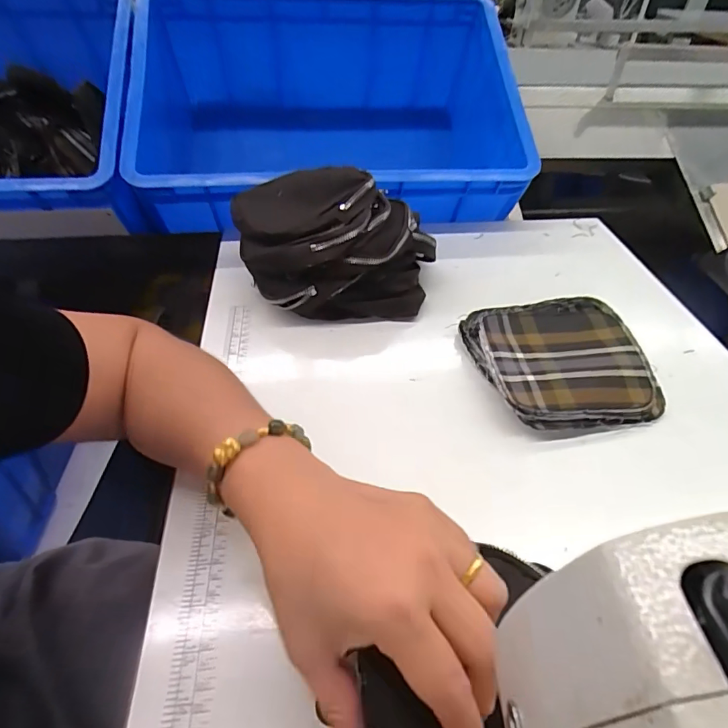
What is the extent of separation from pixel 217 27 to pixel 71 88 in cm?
23.0

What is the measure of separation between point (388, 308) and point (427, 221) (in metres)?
0.234

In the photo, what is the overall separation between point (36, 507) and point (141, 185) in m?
0.486

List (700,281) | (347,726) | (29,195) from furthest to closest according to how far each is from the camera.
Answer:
(700,281) → (29,195) → (347,726)

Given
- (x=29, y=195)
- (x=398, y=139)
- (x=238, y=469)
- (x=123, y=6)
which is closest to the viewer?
(x=238, y=469)

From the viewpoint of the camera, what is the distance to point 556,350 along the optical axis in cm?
42.9

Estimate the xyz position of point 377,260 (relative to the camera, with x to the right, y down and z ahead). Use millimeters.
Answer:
(13, -102, 451)

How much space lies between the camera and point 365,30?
0.713m

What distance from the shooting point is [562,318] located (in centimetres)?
46.0

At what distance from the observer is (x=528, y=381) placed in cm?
40.2

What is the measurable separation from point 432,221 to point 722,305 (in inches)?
37.06

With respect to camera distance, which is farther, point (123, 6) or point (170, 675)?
point (123, 6)

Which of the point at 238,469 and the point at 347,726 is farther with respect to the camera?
the point at 238,469

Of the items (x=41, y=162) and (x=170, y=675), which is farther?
(x=41, y=162)

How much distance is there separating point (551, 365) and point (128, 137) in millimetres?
552

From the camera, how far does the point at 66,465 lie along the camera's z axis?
716mm

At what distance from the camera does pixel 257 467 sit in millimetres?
253

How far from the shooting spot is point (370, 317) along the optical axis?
0.485 m

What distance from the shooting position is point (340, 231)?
45.2cm

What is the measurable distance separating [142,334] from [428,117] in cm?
72.8

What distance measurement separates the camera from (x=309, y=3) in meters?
0.675

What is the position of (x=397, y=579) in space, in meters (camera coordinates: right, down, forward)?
(0.014, 0.091, 0.193)

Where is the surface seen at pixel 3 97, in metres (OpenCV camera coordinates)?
(-0.484, -0.357, 0.613)
